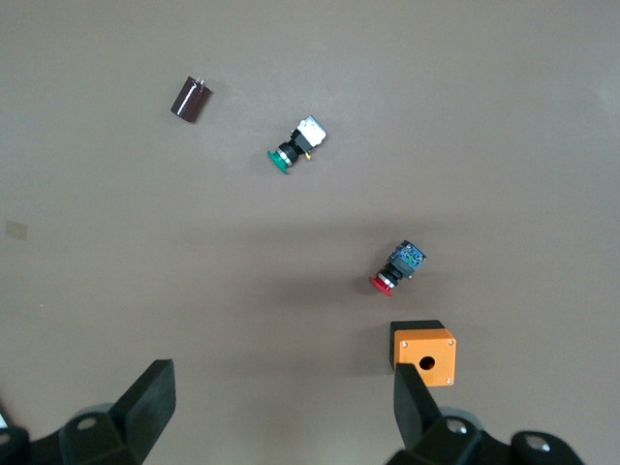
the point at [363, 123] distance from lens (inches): 20.1
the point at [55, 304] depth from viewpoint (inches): 22.0
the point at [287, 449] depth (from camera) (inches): 24.0
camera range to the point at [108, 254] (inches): 21.4
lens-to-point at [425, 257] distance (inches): 20.5
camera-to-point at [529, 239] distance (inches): 21.5
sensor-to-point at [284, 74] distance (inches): 19.6
